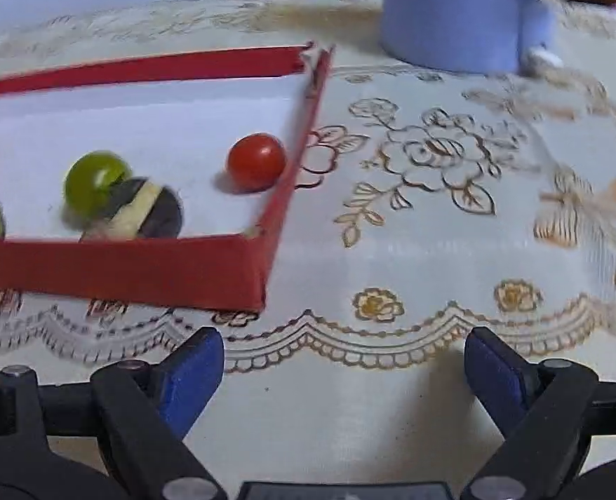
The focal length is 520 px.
Question: depth of the spot at pixel (45, 342)
Roughly is fine. Say it as you would aloud.
Answer: eighteen centimetres

Question: Let me know the depth of the spot at pixel (235, 132). Roughly is fine. Say it as you would aloud.
Answer: twenty-nine centimetres

Question: Measure the spot at pixel (235, 132) to the spot at pixel (354, 160), straight line. Roughly is fine. Say it as you would aloud.
Answer: seven centimetres

